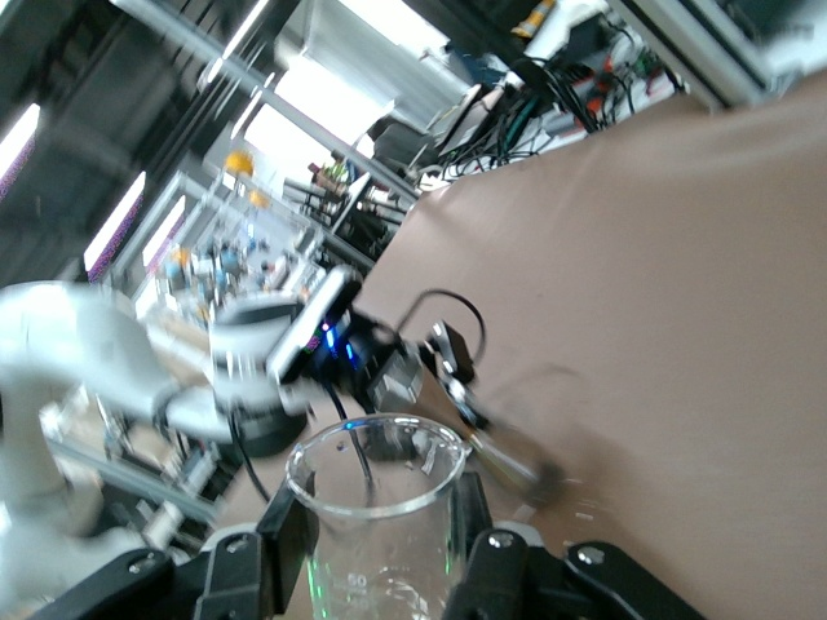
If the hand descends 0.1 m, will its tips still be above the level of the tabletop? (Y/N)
Y
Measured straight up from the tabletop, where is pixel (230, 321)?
0.277 m
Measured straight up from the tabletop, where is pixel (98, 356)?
0.376 m
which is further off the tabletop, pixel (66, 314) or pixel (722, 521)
pixel (66, 314)
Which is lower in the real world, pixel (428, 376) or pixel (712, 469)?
pixel (712, 469)
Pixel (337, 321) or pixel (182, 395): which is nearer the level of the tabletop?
pixel (337, 321)
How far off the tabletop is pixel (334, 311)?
0.214 m
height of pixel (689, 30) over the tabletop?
0.099 m
